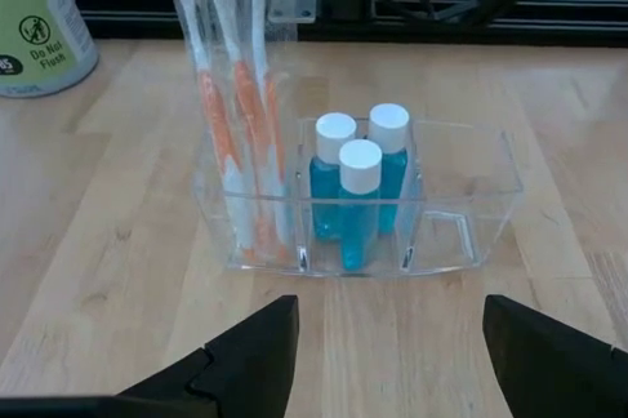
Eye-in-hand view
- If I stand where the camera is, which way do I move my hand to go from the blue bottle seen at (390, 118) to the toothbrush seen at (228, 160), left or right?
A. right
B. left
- B. left
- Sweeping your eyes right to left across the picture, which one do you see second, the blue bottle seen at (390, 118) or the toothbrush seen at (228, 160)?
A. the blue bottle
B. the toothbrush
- B. the toothbrush
